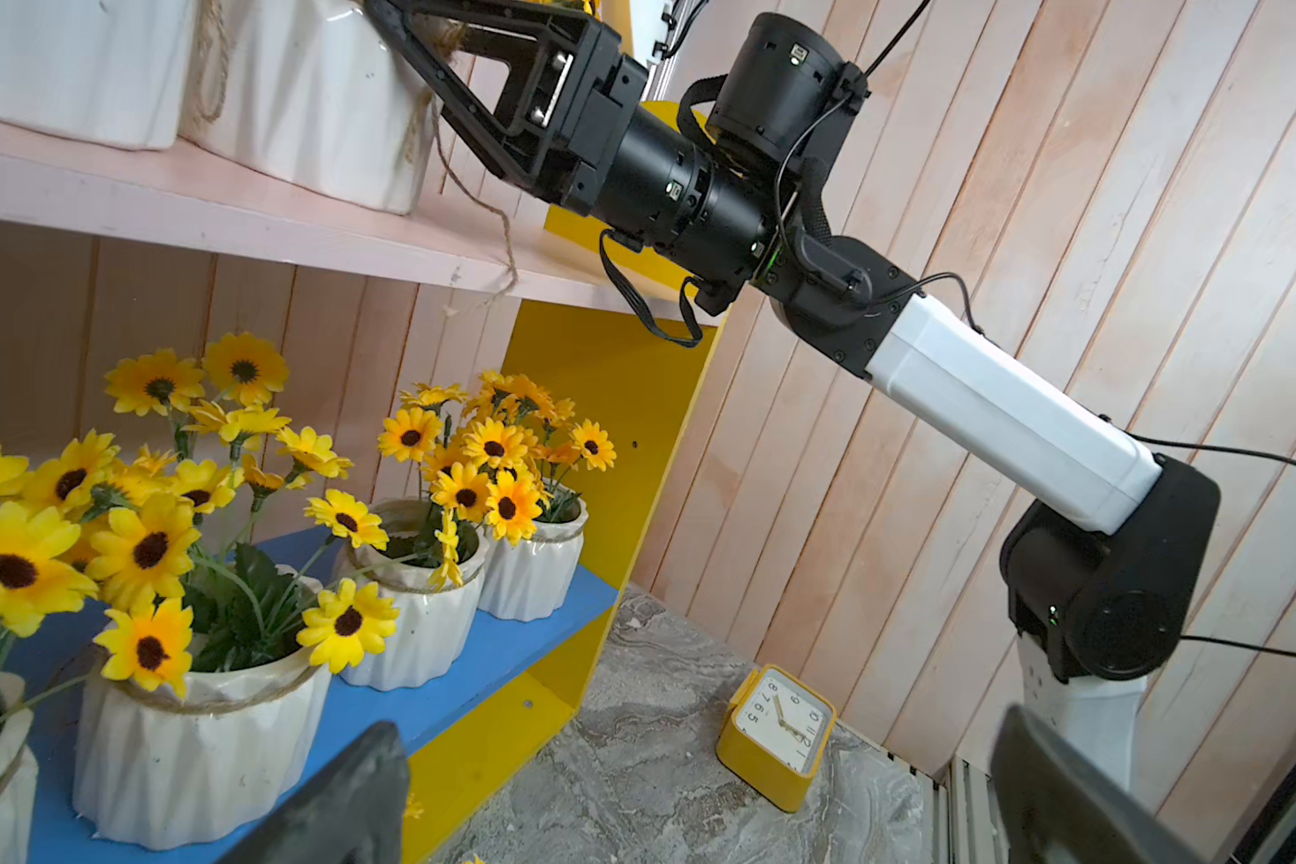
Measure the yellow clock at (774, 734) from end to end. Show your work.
Actual span: about 10.6 cm
Endpoints: (729, 706), (819, 763)
Span in pixels = sqrt((819 - 729)^2 + (763 - 706)^2) = 107 px
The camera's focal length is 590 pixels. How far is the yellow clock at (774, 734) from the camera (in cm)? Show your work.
Depth = focal length * actual span / span in pixels = 590 * 10.6 / 107 = 58.4 cm
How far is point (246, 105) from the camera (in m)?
0.199
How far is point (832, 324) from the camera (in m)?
0.302
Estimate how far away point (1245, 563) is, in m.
0.650
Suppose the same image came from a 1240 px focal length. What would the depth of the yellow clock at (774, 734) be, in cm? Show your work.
Depth = focal length * actual span / span in pixels = 1240 * 10.6 / 107 = 122.8 cm
